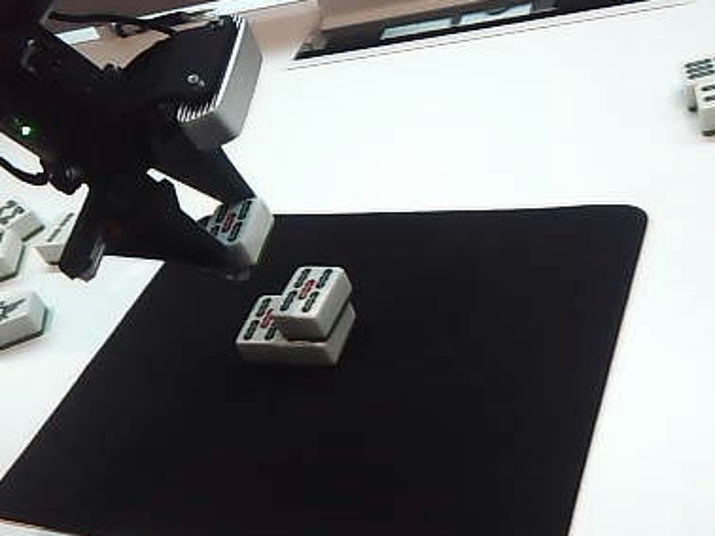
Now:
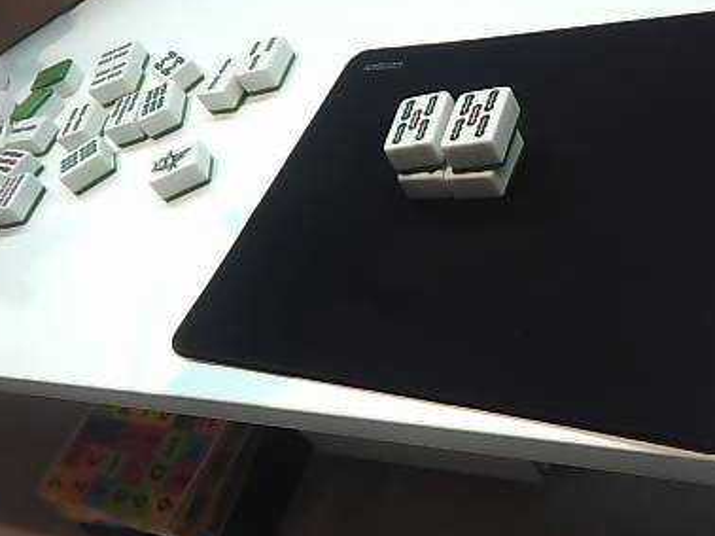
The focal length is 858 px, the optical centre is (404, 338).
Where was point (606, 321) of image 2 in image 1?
[424, 490]
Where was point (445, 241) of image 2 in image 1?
[277, 406]
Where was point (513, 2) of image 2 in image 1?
[349, 184]
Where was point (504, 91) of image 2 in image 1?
[336, 271]
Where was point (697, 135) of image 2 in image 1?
[506, 319]
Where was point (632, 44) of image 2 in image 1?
[452, 232]
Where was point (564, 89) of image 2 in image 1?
[392, 268]
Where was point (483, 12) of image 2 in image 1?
[321, 190]
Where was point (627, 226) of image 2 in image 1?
[445, 399]
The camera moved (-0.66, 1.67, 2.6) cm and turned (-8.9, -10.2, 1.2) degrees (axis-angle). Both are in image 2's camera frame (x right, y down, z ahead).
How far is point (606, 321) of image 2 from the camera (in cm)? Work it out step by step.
Same point in image 1: (424, 490)
Lens distortion: small
Without the rotation = (424, 490) rotated by (8.9, 10.2, -1.2) degrees = (580, 354)
Shift in y = 354 − 321 = 33 px
Pixels from centre = 354 − 338 = 16 px
Depth = (focal length × move down − pixels from centre × move ahead) ÷ shift = (858 × 1.67 − 16 × 2.6) ÷ 33 = (1432.86 − 41.6) ÷ 33 = 1391.26 ÷ 33 = 42.2 cm
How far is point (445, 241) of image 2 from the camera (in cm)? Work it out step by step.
Same point in image 1: (277, 406)
Lens distortion: small
Without the rotation = (277, 406) rotated by (8.9, 10.2, -1.2) degrees = (431, 273)
Shift in y = 273 − 241 = 32 px
Pixels from centre = 273 − 338 = -65 px
Depth = (focal length × move down − pixels from centre × move ahead) ÷ shift = (858 × 1.67 − (-65) × 2.6) ÷ 32 = (1432.86 − (-169)) ÷ 32 = 1601.86 ÷ 32 = 50.1 cm
